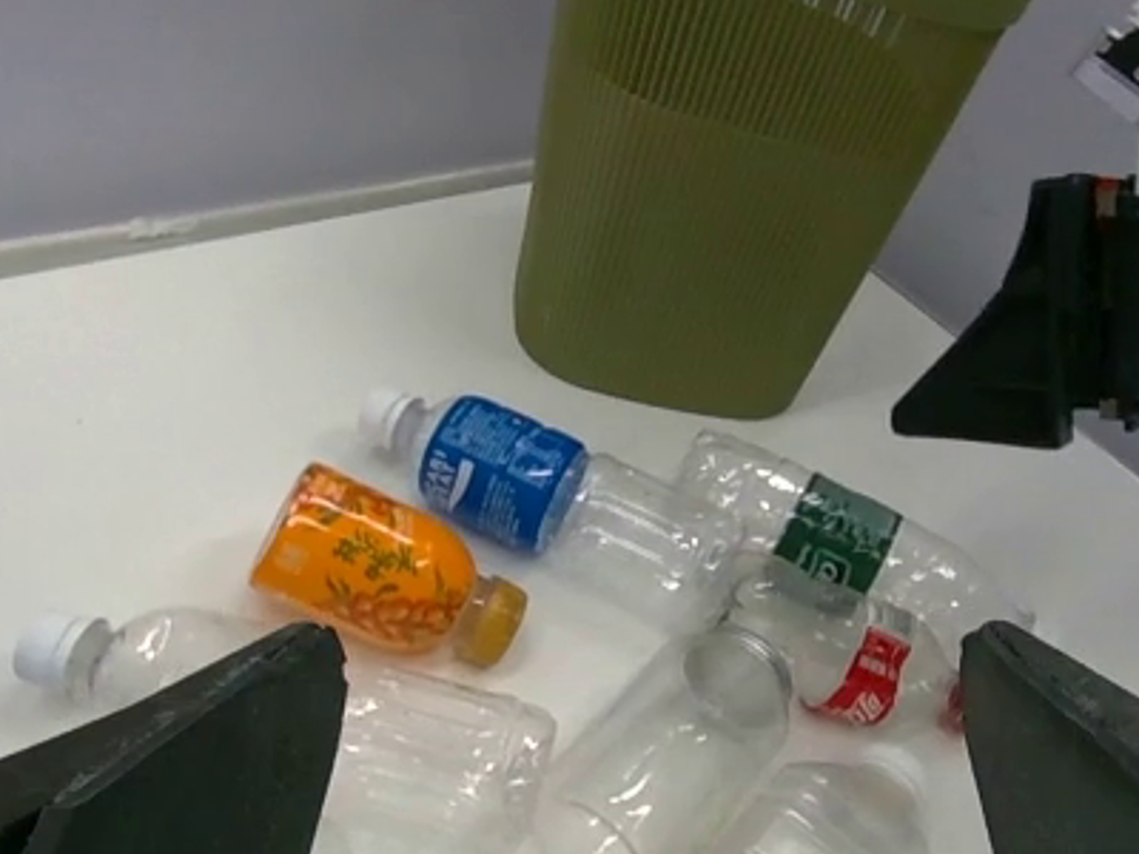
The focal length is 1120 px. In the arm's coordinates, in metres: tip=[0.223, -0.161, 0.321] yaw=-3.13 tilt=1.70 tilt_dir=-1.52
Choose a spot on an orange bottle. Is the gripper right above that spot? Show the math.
Orange bottle: at (374, 565)
Where the gripper would land: below the image
Error right in the image: about -0.059 m
Error up in the image: about 0.236 m
Image right, in the arm's axes = (cos(yaw), sin(yaw)) = (cos(-3.13), sin(-3.13)) = (-1.000, -0.012)
Image up, in the arm's axes = (-sin(yaw), cos(yaw)) = (0.012, -1.000)
Move = error right * image right + error up * image up = -0.059 * (-1.000, -0.012) + 0.236 * (0.012, -1.000) = (0.062, -0.235) m
Target = tip + move = (0.223, -0.161) + (0.062, -0.235) = (0.285, -0.396) m
Length of the move = sqrt(0.062^2 + (-0.235)^2) = 0.243 m
Lined up (within 0.02 m)? 0.243 >= 0.02, so no
